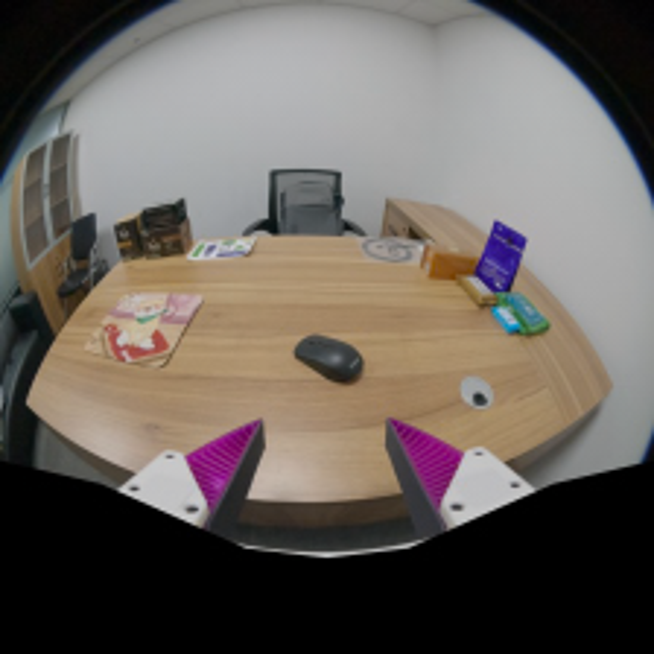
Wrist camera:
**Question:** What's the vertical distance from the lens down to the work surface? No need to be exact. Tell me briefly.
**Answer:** The camera is at 30 centimeters.

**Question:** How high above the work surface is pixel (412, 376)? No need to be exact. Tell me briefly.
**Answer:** Its height is 0 centimeters.

